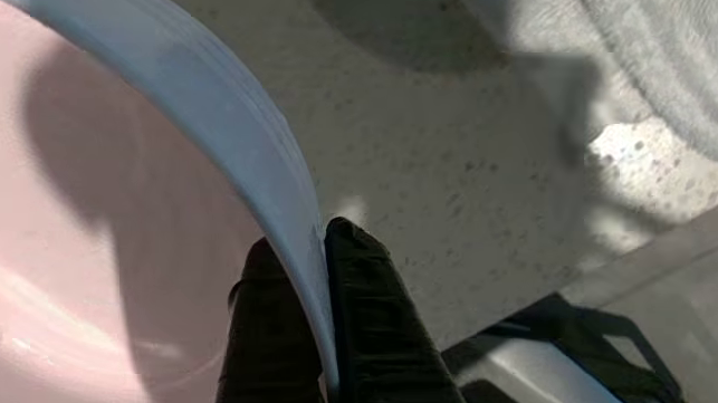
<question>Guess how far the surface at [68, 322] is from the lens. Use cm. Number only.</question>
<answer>17.4</answer>
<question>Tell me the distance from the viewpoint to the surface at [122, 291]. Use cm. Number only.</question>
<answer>17.1</answer>
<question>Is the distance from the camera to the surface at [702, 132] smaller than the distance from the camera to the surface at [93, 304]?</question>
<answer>nope</answer>
